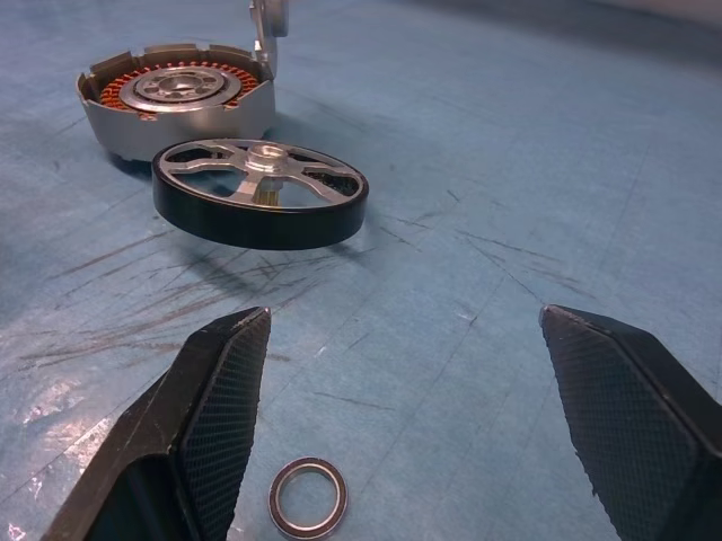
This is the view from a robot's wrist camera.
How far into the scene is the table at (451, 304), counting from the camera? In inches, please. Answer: 6.8 inches.
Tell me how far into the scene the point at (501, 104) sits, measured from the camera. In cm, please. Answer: 30.1 centimetres.
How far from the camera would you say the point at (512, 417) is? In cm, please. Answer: 14.1 centimetres.
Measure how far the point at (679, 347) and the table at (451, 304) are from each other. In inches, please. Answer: 3.3 inches.
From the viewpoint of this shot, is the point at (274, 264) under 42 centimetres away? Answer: Yes.
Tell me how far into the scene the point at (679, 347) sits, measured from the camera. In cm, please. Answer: 16.3 centimetres.
